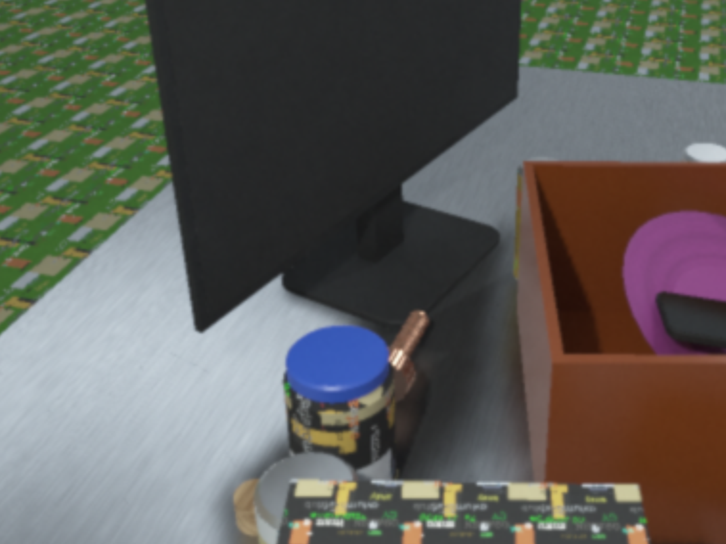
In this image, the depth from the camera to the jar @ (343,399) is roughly 26.9 in.
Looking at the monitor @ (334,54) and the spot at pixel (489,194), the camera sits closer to the monitor @ (334,54).
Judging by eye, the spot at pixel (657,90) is 56.4 in from the camera.
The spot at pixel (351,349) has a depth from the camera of 28.1 in.
